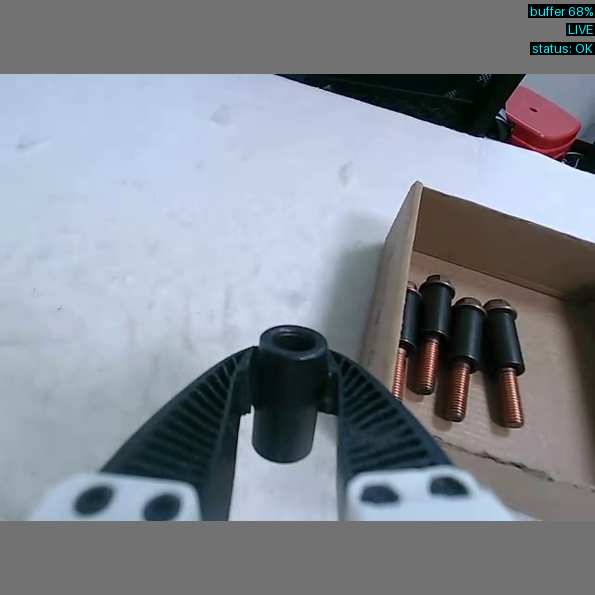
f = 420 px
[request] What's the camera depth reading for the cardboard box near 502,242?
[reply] 265 mm
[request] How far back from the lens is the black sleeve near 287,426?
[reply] 129 mm
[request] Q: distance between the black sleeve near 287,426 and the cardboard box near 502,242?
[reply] 202 mm
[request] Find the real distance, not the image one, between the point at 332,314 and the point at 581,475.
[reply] 149 mm
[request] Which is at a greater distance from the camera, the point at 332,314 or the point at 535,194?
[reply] The point at 535,194
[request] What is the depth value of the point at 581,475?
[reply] 209 mm
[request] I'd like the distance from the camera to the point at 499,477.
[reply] 170 mm
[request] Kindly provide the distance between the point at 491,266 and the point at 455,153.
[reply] 155 mm
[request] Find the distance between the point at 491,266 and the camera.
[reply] 281 mm
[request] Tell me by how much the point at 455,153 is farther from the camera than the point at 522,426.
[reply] 168 mm
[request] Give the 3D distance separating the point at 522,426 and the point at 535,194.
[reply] 236 mm
